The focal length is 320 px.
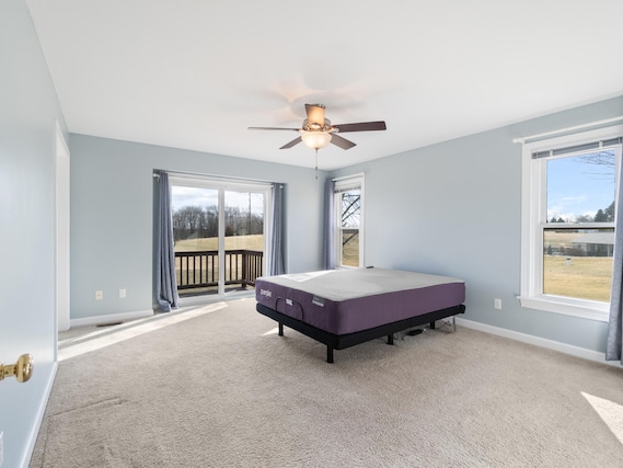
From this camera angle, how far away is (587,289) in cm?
325

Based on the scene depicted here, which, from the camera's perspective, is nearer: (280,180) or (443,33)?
(443,33)

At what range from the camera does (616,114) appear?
294 centimetres

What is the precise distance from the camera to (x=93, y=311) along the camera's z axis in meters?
4.06

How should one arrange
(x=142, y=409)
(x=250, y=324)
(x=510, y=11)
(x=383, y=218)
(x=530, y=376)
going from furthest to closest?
1. (x=383, y=218)
2. (x=250, y=324)
3. (x=530, y=376)
4. (x=142, y=409)
5. (x=510, y=11)

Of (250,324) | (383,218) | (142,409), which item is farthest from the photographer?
(383,218)

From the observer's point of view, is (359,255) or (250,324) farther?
(359,255)

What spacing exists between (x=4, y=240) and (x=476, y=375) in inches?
128

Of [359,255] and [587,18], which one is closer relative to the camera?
[587,18]

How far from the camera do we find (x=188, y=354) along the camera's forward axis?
311cm

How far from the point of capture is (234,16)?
186 cm

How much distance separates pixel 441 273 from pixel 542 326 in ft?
4.14

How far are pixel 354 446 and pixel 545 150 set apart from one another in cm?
344

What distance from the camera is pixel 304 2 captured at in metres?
1.75

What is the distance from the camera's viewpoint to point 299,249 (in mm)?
6017

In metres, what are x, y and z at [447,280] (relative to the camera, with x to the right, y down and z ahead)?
(1.58, 0.54, 3.74)

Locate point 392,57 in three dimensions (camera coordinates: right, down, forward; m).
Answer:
(0.57, -1.25, 2.27)

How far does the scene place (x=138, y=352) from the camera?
314 cm

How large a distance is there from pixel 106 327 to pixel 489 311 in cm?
467

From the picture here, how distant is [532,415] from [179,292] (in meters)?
4.70

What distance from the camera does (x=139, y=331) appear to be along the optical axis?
12.3 feet

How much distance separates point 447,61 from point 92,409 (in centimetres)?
349

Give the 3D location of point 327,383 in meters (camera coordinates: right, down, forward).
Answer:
(0.13, 1.20, 2.57)
